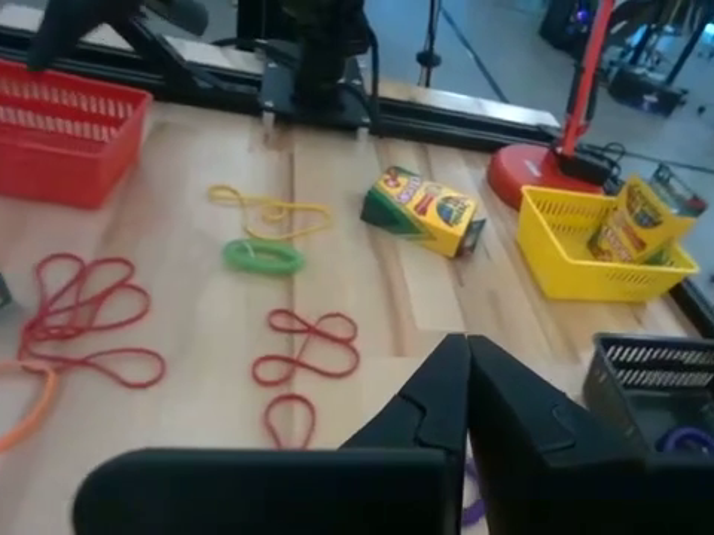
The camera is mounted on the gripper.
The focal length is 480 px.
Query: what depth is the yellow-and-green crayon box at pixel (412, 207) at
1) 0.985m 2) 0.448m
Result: 2
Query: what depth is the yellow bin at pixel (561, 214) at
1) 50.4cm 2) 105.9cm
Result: 1
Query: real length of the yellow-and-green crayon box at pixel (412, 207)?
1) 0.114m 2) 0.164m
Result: 1
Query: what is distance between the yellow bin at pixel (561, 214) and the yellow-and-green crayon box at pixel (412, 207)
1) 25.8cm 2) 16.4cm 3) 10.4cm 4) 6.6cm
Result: 2
